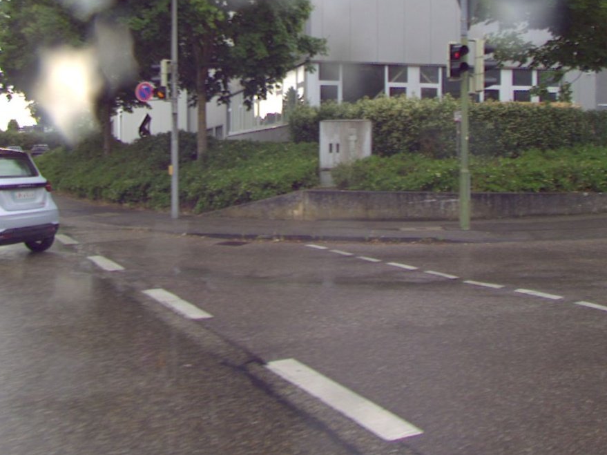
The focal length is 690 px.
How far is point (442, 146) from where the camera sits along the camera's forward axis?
14531 millimetres

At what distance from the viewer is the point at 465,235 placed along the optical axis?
11.1 meters

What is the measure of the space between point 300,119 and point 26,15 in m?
9.97

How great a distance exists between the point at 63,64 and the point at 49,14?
6583 mm

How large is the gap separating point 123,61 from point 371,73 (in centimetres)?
1169

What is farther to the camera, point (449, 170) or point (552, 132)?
point (552, 132)

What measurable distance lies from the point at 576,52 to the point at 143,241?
32.0ft

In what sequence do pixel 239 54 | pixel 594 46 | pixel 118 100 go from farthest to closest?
1. pixel 118 100
2. pixel 239 54
3. pixel 594 46

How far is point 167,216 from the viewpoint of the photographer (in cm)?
1516

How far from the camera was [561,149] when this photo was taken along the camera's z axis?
14501 millimetres

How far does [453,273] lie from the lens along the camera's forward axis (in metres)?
8.32

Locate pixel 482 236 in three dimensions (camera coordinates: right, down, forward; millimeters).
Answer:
(2736, 110, 11078)

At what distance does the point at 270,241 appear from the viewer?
11.2 meters

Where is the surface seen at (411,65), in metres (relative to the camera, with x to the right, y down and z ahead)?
(3.71, -5.40, 23.97)

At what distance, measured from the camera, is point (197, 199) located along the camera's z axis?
16206mm

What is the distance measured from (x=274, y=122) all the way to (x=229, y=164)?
10.6 metres

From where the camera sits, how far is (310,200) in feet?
44.8

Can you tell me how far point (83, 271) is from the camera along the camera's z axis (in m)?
8.45

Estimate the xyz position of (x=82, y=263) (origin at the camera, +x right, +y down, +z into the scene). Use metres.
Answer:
(-2.98, 0.47, 9.03)

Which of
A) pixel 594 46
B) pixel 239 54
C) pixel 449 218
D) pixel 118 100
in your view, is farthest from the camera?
pixel 118 100

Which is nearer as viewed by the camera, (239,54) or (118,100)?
(239,54)

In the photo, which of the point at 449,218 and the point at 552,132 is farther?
the point at 552,132

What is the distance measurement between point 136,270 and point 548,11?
9.59 m
